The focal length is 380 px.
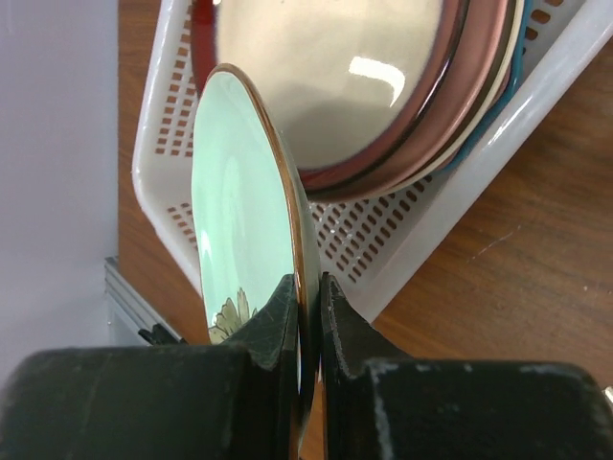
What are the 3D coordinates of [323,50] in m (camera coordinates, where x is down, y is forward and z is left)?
(-0.108, 0.218, -0.005)

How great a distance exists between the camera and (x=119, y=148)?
0.607 metres

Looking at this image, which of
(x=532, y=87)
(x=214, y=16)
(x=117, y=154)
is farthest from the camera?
(x=117, y=154)

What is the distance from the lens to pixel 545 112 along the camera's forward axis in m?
0.138

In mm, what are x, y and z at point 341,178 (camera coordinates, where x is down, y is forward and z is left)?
(-33, 218, -16)

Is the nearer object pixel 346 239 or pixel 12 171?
pixel 346 239

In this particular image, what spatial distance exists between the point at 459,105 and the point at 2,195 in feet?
2.136

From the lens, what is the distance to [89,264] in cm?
69.8

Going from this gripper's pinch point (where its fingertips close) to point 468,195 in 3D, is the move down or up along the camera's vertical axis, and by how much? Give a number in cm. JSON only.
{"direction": "up", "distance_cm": 3.5}

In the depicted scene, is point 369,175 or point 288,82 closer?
point 369,175

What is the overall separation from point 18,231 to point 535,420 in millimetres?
740

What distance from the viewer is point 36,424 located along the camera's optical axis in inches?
1.19

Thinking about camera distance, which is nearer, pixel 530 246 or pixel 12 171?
pixel 530 246

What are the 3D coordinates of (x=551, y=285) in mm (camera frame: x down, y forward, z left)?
(32, 239, -152)

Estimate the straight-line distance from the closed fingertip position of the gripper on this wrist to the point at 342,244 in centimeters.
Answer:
19.0

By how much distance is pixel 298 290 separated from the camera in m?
0.117

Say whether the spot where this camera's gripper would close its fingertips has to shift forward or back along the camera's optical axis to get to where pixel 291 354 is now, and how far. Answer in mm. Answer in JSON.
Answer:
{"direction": "back", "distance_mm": 78}

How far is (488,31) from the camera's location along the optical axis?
0.535 feet

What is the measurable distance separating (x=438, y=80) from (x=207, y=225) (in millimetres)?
168

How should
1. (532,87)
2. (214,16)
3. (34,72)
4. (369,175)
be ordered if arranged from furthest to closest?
(34,72) → (214,16) → (369,175) → (532,87)

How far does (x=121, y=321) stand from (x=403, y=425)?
2.646 feet

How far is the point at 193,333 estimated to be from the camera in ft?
1.841

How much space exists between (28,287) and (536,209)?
75.2cm

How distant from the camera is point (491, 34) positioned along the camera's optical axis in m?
0.164

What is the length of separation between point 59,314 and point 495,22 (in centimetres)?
81.0

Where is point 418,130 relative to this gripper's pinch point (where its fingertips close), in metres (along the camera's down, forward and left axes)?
(-0.070, 0.036, -0.053)

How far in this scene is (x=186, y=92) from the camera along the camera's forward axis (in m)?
0.323
